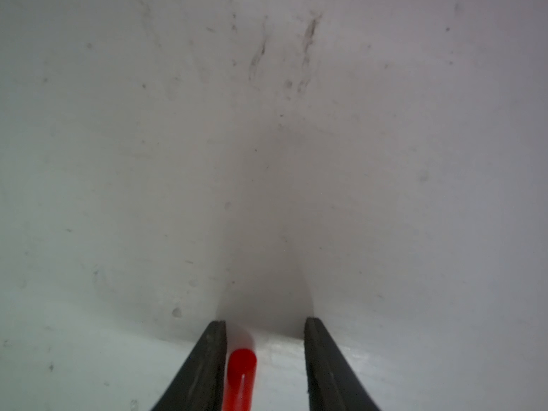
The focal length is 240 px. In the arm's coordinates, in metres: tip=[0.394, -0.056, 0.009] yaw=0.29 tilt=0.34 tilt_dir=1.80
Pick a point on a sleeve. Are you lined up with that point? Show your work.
Sleeve: at (241, 372)
Going straight down, the gripper lands at: (268, 329)
Gap right in the image ≈ -0.011 m
Gap up in the image ≈ -0.015 m
Image right, in the arm's axes = (cos(yaw), sin(yaw)) = (cos(0.29), sin(0.29)) = (0.958, 0.286)
Image up, in the arm's axes = (-sin(yaw), cos(yaw)) = (-0.286, 0.958)
Move = gap right × image right + gap up × image up = -0.011 × (0.958, 0.286) + (-0.015) × (-0.286, 0.958) = (-0.006, -0.018) m
New position = tip + move = (0.394, -0.056) + (-0.006, -0.018) = (0.388, -0.074) m
Length of the move = √((-0.006)² + (-0.018)²) = 0.019 m
Lined up (within 0.02 m)? 0.019 < 0.02, so yes
